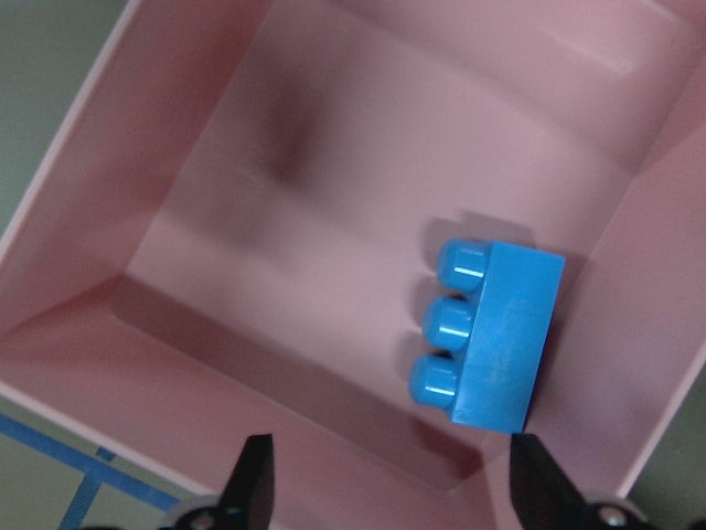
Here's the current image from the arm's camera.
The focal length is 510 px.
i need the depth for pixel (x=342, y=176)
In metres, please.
about 0.279 metres
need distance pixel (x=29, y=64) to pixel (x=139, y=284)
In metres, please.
about 0.129 metres
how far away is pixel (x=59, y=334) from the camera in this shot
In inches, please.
about 9.0 inches
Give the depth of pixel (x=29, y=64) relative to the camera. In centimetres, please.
about 26.9 centimetres
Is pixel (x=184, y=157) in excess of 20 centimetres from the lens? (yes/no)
yes
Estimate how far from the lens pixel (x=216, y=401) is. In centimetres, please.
about 25.4 centimetres
